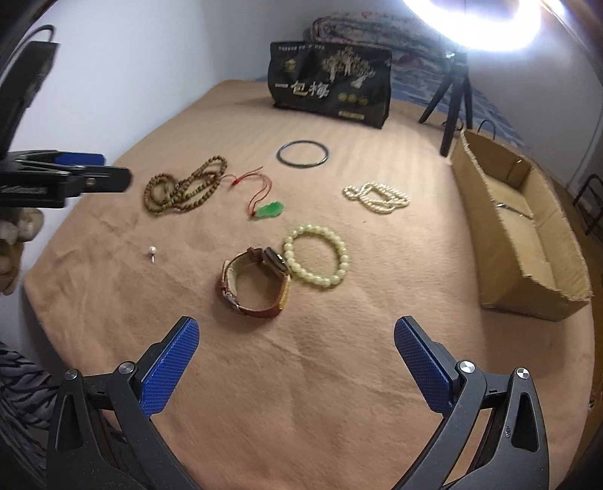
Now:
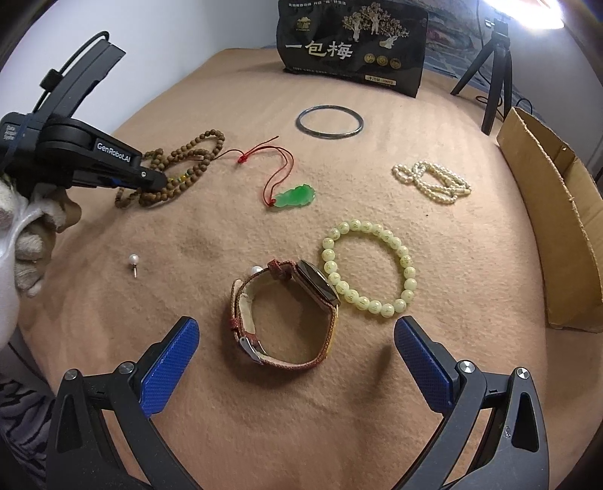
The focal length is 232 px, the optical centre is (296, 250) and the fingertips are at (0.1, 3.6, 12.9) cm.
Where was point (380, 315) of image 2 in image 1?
[320, 286]
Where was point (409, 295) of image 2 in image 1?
[342, 273]
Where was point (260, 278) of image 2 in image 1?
[242, 259]
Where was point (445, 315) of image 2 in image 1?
[372, 289]
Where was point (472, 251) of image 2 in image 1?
[401, 246]
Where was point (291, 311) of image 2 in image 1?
[262, 283]
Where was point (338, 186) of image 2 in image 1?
[301, 202]
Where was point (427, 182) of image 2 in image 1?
[370, 198]
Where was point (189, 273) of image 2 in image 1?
[194, 259]
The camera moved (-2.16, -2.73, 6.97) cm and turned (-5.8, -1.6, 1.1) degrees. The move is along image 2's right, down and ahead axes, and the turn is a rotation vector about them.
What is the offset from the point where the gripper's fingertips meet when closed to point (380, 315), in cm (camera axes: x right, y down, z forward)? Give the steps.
In image 1: (320, 286)
Lens distortion: too large to triangulate
Depth by eye ≈ 12.2 cm
Right of the camera ≈ 4.7 cm
Down from the camera ≈ 3.7 cm
Offset = (right, down, depth) - fingertips = (4.7, 3.7, 12.2) - (0.1, 3.6, 12.9) = (4.6, 0.1, -0.7) cm
Between the fingers? maybe
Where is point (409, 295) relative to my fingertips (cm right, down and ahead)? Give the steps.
In image 1: (342, 273)
Lens distortion: too large to triangulate
Depth by eye ≈ 12.2 cm
Right of the camera ≈ 6.6 cm
Down from the camera ≈ 2.6 cm
Offset = (right, down, depth) - fingertips = (6.6, 2.6, 12.2) - (0.1, 3.6, 12.9) = (6.5, -1.0, -0.7) cm
Between the fingers? no
